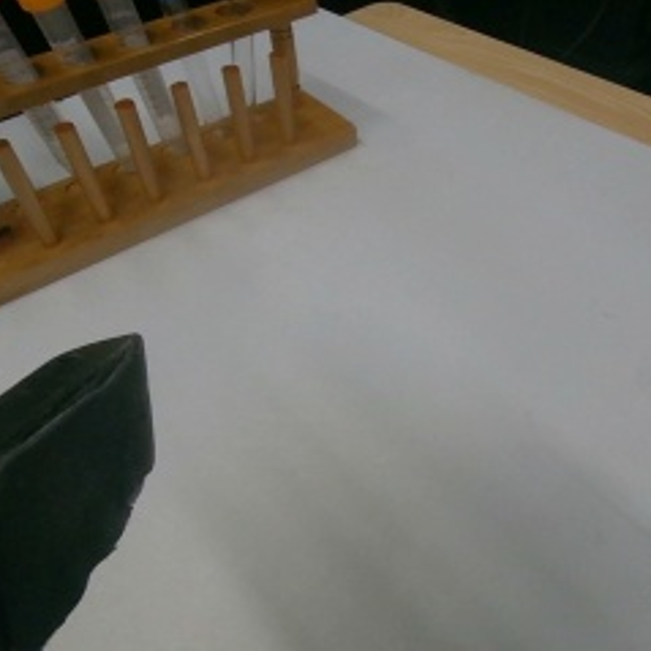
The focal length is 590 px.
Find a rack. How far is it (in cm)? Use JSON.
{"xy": [23, 241], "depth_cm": 31.9}
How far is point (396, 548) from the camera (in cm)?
21.7
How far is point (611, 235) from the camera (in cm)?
32.7
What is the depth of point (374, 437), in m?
0.25
